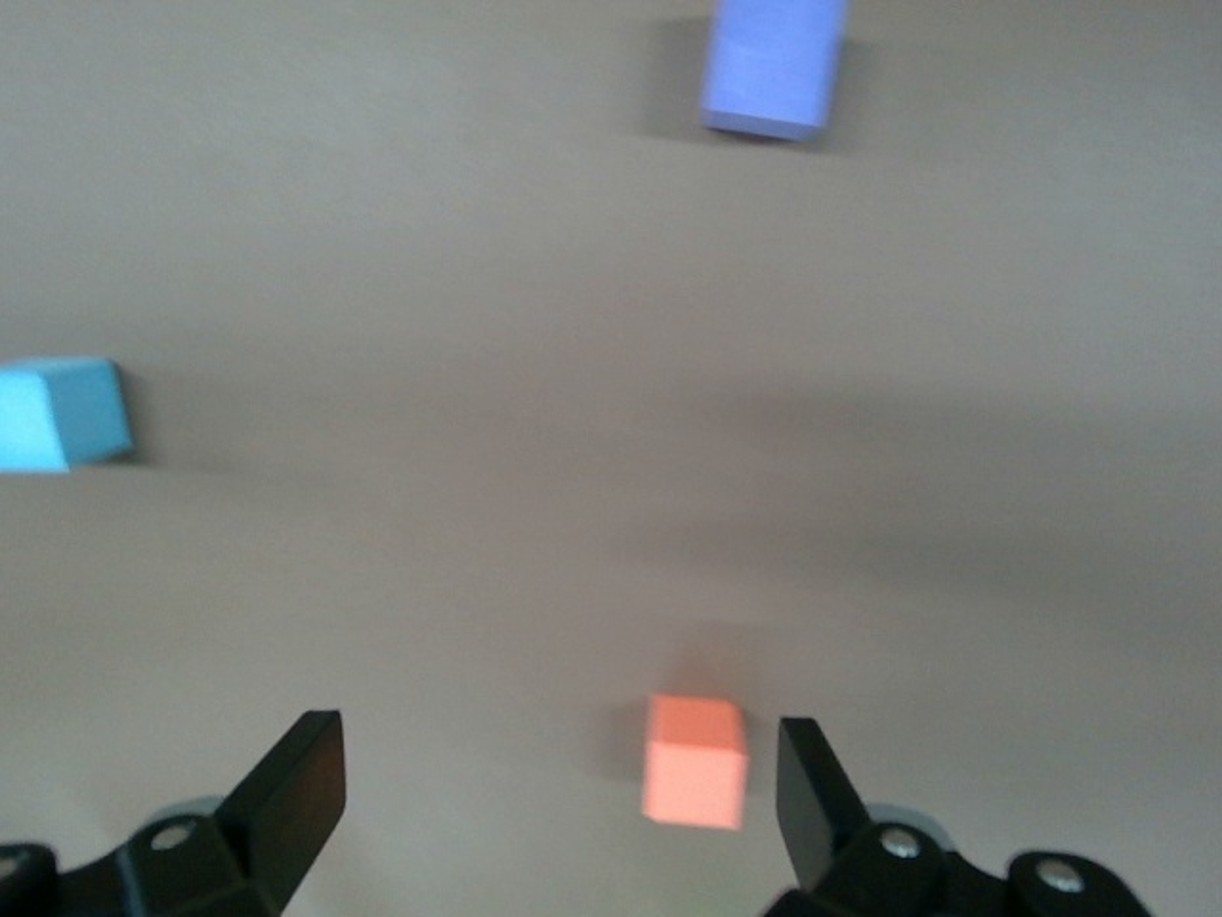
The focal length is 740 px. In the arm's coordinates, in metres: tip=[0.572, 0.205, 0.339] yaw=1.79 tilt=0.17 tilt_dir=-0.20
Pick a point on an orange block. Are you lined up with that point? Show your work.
Orange block: pixel (694, 759)
Going straight down, the gripper lands at: (629, 413)
Offset right in the picture ≈ 0.045 m
Offset up in the picture ≈ -0.229 m
Picture right, in the arm's axes = (cos(yaw), sin(yaw)) = (cos(1.79), sin(1.79)) = (-0.217, 0.976)
Picture up, in the arm's axes = (-sin(yaw), cos(yaw)) = (-0.976, -0.217)
Move = offset right × picture right + offset up × picture up = 0.045 × (-0.217, 0.976) + (-0.229) × (-0.976, -0.217) = (0.214, 0.094) m
Goal = tip + move = (0.572, 0.205) + (0.214, 0.094) = (0.786, 0.299) m
Length of the move = √(0.214² + 0.094²) = 0.234 m
Lined up (within 0.02 m)? 0.234 ≥ 0.02, so no
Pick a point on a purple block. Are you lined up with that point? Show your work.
Purple block: pixel (776, 67)
Going straight down, the gripper lands at: (629, 413)
Offset right in the picture ≈ 0.079 m
Offset up in the picture ≈ 0.194 m
Picture right, in the arm's axes = (cos(yaw), sin(yaw)) = (cos(1.79), sin(1.79)) = (-0.217, 0.976)
Picture up, in the arm's axes = (-sin(yaw), cos(yaw)) = (-0.976, -0.217)
Move = offset right × picture right + offset up × picture up = 0.079 × (-0.217, 0.976) + 0.194 × (-0.976, -0.217) = (-0.206, 0.035) m
Goal = tip + move = (0.572, 0.205) + (-0.206, 0.035) = (0.366, 0.240) m
Length of the move = √((-0.206)² + 0.035²) = 0.209 m
Lined up (within 0.02 m)? 0.209 ≥ 0.02, so no
